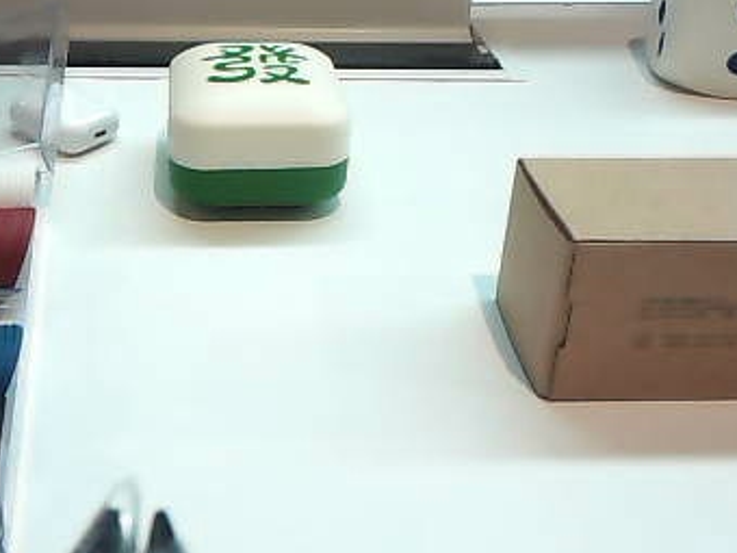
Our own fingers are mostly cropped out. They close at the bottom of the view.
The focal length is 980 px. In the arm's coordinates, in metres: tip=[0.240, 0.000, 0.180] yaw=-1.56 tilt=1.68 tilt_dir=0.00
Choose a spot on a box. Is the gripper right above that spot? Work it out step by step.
Box: pixel (707, 274)
Spot straight below the gripper: below the picture
Error right in the picture ≈ 0.169 m
Error up in the picture ≈ 0.224 m
Picture right, in the arm's axes = (cos(yaw), sin(yaw)) = (cos(-1.56), sin(-1.56)) = (0.011, -1.000)
Picture up, in the arm's axes = (-sin(yaw), cos(yaw)) = (1.000, 0.011)
Move = error right · picture right + error up · picture up = 0.169 · (0.011, -1.000) + 0.224 · (1.000, 0.011) = (0.226, -0.167) m
Goal = tip + move = (0.240, 0.000) + (0.226, -0.167) = (0.466, -0.167) m
Length of the move = √(0.226² + (-0.167)²) = 0.281 m
Lined up (within 0.02 m)? 0.281 ≥ 0.02, so no
